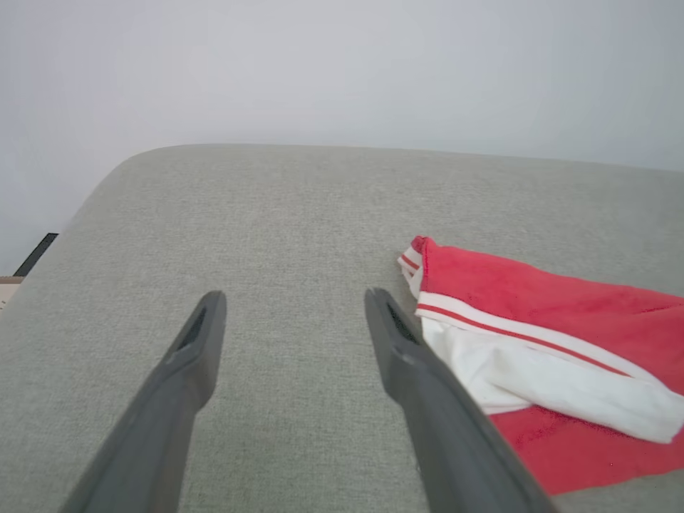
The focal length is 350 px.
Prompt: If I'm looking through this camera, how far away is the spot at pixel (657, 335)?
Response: roughly 251 mm

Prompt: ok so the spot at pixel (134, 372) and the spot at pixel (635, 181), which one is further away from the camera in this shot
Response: the spot at pixel (635, 181)

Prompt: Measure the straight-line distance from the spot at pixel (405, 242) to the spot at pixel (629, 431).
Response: roughly 183 mm

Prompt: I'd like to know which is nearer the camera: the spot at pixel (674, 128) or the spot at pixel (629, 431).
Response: the spot at pixel (629, 431)

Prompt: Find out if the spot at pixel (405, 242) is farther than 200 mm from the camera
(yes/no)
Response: yes

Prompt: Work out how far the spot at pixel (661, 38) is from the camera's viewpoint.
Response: roughly 478 mm

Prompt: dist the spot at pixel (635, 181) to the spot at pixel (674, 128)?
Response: roughly 293 mm

